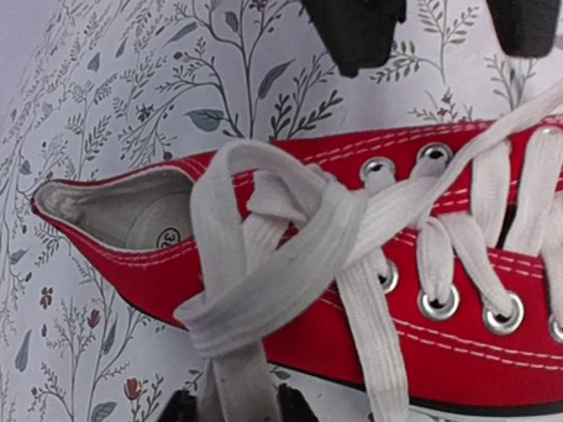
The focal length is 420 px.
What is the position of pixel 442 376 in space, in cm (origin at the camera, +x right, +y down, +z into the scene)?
(3.9, 4.0, 9.2)

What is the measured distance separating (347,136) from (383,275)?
1.63 inches

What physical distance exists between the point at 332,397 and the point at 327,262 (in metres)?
0.09

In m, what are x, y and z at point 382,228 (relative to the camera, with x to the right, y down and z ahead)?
(0.022, 0.004, 0.092)

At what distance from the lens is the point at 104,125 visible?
0.939ft

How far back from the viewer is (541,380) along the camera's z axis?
81mm

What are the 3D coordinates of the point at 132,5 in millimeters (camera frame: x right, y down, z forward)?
(-139, -197, 352)

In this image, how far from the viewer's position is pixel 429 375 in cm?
9.3

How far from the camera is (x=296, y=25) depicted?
221 mm

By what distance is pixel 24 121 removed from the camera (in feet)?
1.27

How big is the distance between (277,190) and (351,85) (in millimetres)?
116

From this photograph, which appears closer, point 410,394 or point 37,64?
point 410,394

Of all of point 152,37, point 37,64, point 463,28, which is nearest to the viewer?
point 463,28

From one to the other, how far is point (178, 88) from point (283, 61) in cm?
7.8

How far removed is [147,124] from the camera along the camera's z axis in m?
0.26

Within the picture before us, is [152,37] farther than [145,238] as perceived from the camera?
Yes

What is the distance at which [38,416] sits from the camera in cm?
21.2

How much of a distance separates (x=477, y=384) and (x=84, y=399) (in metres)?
0.20

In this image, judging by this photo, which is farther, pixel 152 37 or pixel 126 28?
pixel 126 28

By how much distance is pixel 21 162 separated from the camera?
1.150 ft

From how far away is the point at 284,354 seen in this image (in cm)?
11.8

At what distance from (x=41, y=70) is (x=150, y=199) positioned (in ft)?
1.22

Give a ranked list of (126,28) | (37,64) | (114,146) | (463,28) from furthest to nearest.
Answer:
(37,64)
(126,28)
(114,146)
(463,28)
